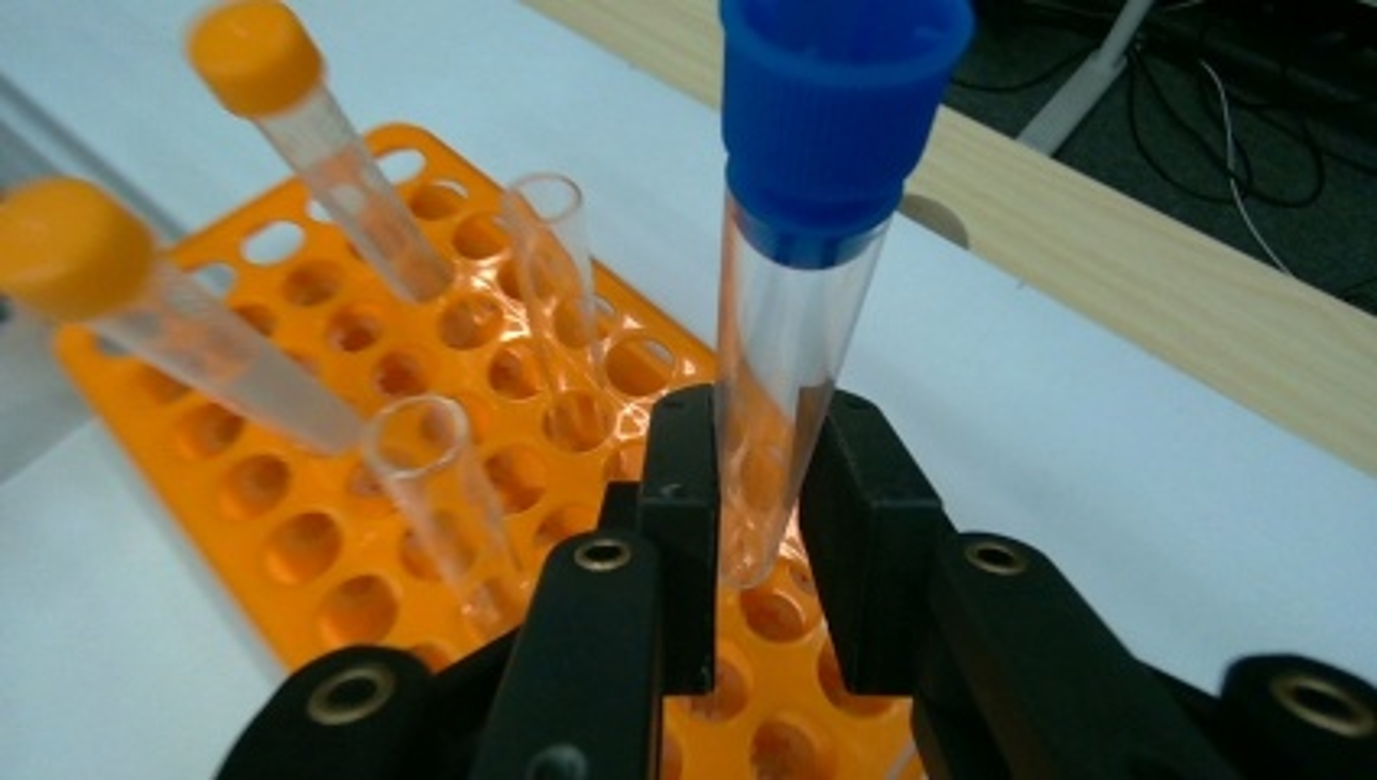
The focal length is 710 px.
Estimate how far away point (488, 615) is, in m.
0.14
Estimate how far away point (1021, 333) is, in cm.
25.4
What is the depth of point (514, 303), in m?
0.20
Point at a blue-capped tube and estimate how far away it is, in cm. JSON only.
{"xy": [839, 63], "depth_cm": 3.8}
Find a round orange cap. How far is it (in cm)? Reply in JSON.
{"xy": [79, 255], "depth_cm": 10.4}
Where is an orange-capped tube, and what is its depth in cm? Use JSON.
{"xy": [251, 47], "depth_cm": 12.7}
